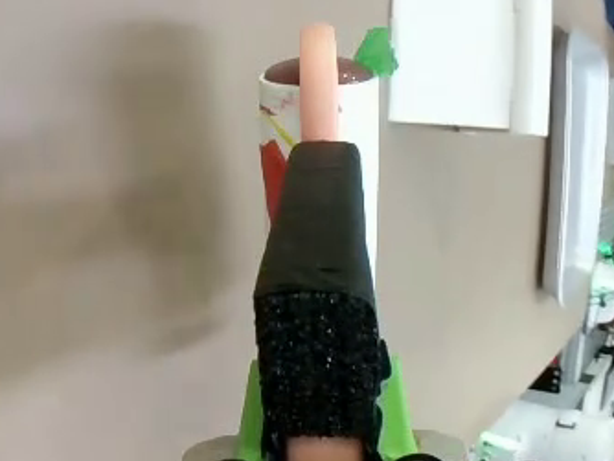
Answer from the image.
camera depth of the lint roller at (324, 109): 17.2 centimetres
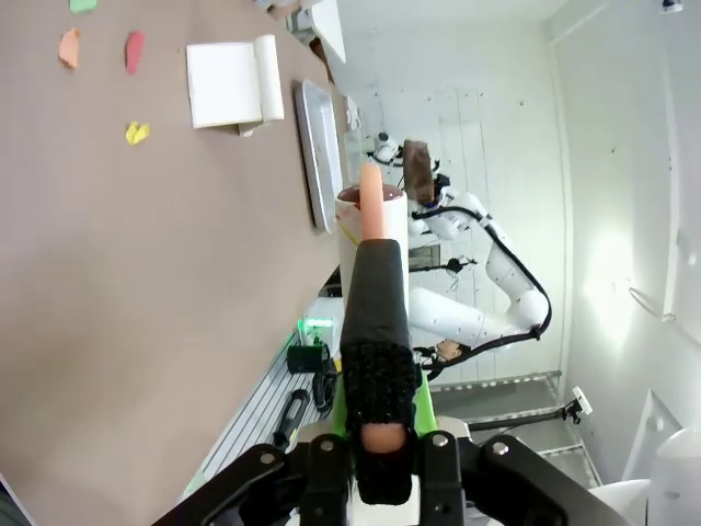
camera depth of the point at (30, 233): 20.0 centimetres
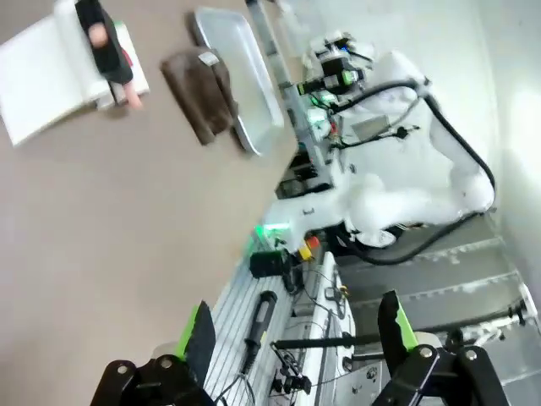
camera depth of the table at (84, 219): 28.5 centimetres
